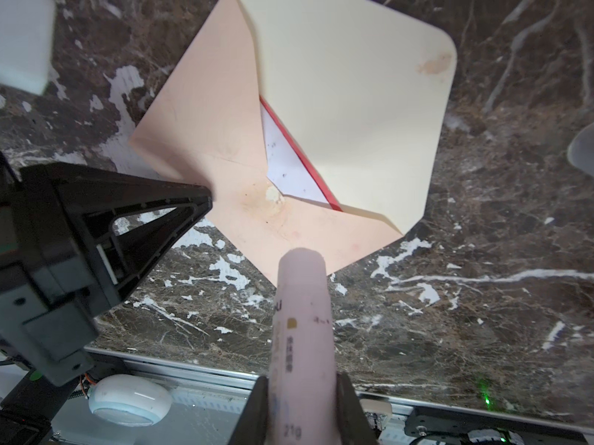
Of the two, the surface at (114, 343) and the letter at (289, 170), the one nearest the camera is the letter at (289, 170).
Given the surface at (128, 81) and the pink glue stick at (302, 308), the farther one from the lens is the surface at (128, 81).
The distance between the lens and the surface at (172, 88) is 14.3 centimeters.
